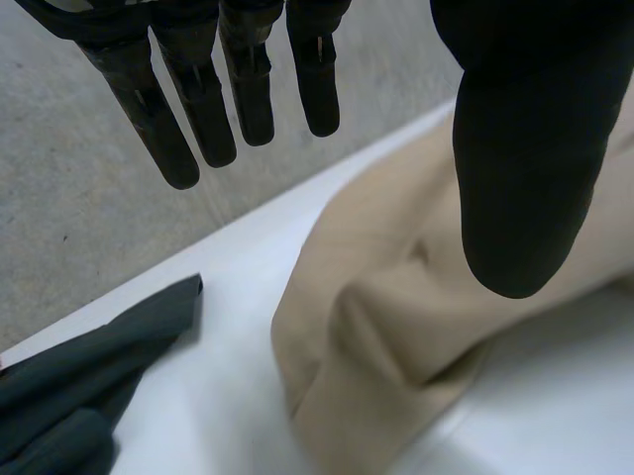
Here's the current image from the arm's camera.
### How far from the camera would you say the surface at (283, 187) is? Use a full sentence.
The surface at (283, 187) is at a depth of 712 mm.

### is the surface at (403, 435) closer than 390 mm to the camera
Yes

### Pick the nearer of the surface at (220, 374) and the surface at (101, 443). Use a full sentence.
The surface at (220, 374) and the surface at (101, 443) differ in depth, and the closer of them is the surface at (101, 443).

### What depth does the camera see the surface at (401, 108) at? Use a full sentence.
The camera's distance to the surface at (401, 108) comes out to 819 mm.

